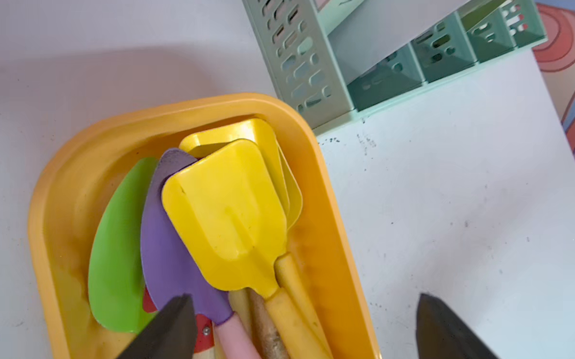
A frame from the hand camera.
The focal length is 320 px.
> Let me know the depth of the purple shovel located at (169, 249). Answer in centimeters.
It's 20.5 cm away.
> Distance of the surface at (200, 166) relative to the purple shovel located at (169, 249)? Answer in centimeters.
5.0 cm or so.
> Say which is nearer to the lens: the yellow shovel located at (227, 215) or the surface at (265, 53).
It's the yellow shovel located at (227, 215).
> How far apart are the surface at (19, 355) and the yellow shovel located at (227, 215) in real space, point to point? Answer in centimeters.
13.4 cm
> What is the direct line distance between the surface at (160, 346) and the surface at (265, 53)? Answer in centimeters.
I get 24.5 cm.
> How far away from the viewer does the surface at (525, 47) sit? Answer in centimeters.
Roughly 32.7 cm from the viewpoint.
